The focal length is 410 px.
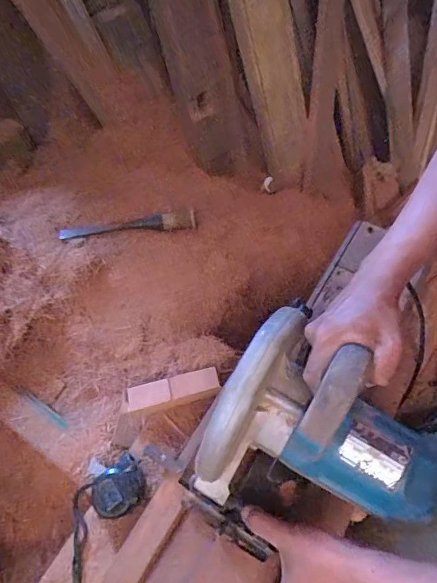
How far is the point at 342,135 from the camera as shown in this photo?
136.4 centimetres

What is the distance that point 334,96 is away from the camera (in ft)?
4.179

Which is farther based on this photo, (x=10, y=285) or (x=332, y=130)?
(x=332, y=130)

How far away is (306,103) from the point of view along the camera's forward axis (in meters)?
1.184

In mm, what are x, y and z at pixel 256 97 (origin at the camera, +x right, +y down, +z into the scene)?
(98, -498, 1067)

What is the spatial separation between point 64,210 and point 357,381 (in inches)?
26.22

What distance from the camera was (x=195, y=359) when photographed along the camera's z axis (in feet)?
1.973

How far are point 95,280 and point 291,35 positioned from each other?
0.783m

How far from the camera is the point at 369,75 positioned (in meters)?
1.409

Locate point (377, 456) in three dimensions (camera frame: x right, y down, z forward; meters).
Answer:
(0.150, 0.156, 0.391)

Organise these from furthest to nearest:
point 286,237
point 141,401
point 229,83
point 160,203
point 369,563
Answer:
point 160,203 → point 229,83 → point 286,237 → point 141,401 → point 369,563

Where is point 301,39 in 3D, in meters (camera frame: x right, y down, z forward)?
(0.214, -0.648, 1.074)

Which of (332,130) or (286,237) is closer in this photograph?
(286,237)

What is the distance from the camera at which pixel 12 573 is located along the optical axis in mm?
617

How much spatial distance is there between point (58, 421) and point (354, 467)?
0.433 m

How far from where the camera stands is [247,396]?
1.256 feet

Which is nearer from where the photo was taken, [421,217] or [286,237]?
[421,217]

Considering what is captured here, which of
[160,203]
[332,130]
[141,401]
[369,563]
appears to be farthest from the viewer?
[332,130]

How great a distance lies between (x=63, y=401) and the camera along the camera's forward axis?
0.648 m

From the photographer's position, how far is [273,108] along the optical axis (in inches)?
44.02

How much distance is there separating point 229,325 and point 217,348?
5.52 inches

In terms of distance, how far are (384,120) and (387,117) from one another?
0.019m

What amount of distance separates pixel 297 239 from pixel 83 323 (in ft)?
1.598
